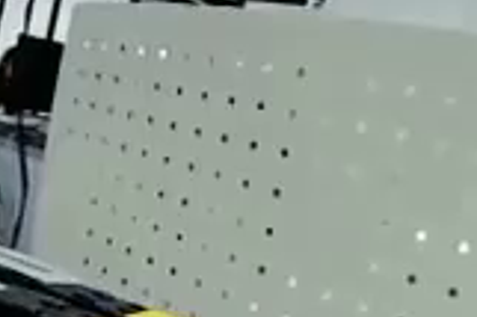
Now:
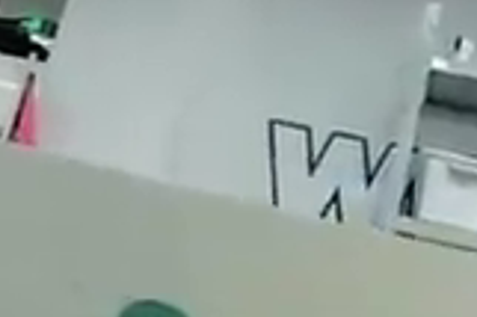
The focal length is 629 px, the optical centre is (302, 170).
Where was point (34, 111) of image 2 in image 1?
hidden
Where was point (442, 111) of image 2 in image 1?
out of view
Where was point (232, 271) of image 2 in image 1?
out of view
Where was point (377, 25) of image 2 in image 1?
out of view
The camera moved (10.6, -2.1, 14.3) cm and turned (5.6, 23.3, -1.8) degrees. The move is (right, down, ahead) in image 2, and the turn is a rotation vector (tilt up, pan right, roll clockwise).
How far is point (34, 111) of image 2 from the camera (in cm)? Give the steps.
Match in image 1: hidden, so can't triangulate
Depth ≈ 272.1 cm
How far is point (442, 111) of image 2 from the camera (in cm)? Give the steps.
Match in image 1: out of view, so can't triangulate
Depth ≈ 246.8 cm
